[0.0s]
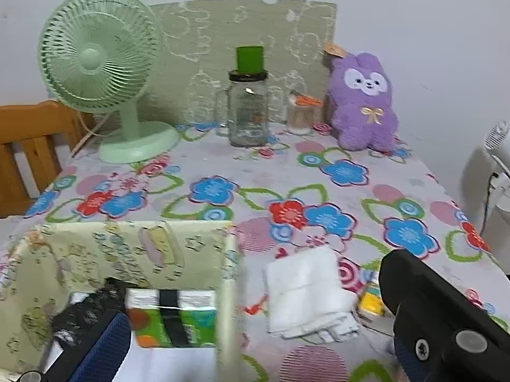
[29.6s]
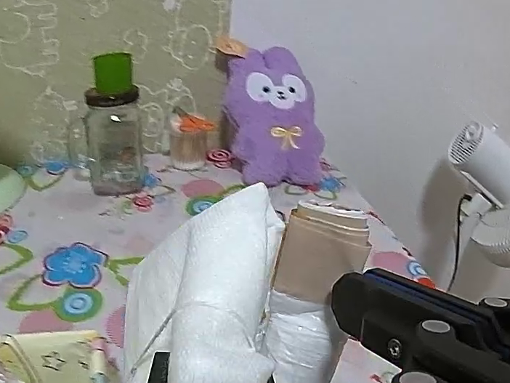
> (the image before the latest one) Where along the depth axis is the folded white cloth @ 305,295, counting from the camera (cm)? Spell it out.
Twenty-eight centimetres
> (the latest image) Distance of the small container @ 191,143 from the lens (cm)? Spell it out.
Sixty-four centimetres
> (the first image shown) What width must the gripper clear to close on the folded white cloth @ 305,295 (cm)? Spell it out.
Eight centimetres
